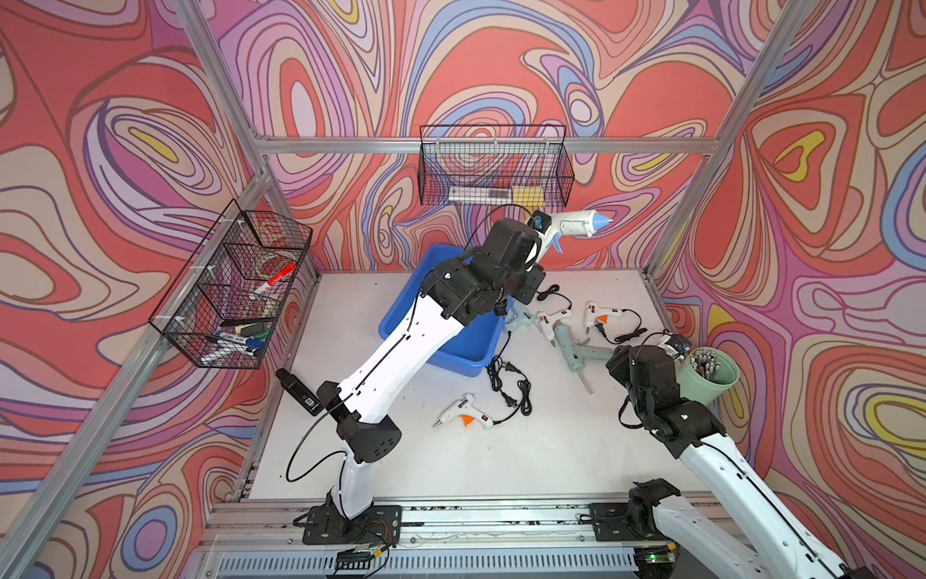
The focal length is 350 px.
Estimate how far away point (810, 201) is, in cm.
69.0
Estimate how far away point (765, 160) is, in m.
0.79
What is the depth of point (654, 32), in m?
0.76
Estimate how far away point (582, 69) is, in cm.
81.4
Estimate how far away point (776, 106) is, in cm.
76.9
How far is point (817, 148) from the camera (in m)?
0.67
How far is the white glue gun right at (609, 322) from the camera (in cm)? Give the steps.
Real size ~ 16.1 cm
Endpoints: (583, 315), (635, 328)
Apparent size = sqrt((635 - 583)**2 + (328 - 315)**2) = 54 px
Distance from the camera = focal length * real size / apparent size = 350 * 16.1 / 54 = 104.4 cm
